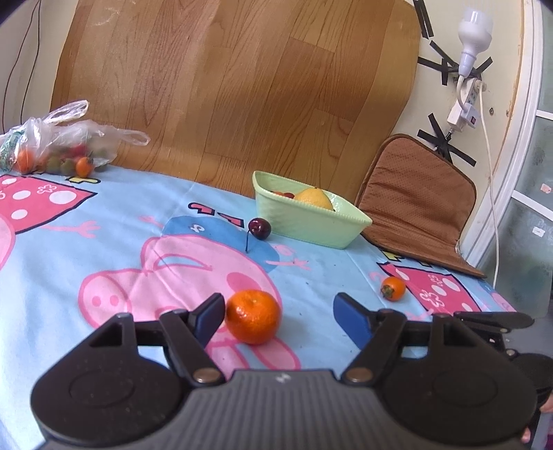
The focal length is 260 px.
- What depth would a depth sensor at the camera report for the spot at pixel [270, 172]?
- 497mm.
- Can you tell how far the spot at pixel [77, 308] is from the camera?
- 124mm.
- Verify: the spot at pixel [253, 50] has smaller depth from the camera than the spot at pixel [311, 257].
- No.
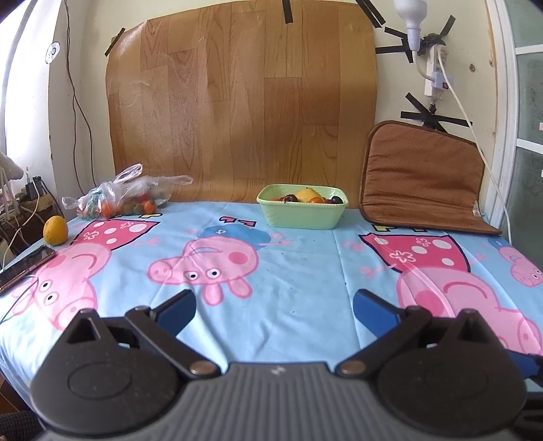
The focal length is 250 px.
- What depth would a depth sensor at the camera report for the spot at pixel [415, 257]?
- 359mm.
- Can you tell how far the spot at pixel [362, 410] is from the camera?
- 44mm.
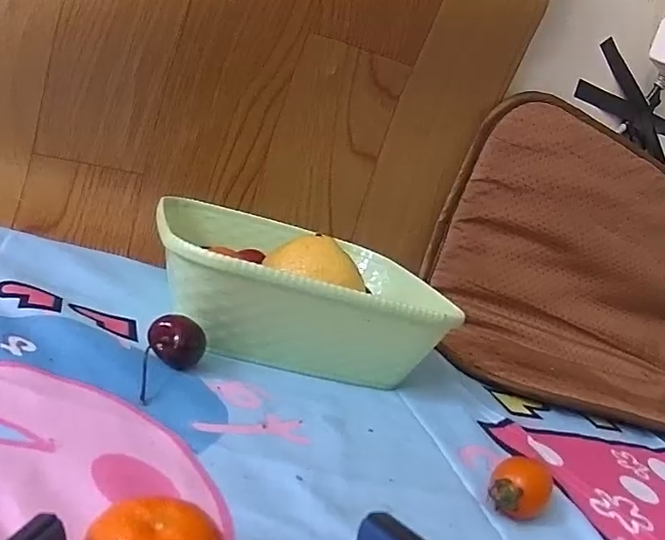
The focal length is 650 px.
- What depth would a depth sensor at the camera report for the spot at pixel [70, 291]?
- 337mm.
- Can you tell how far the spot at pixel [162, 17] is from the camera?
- 434mm.
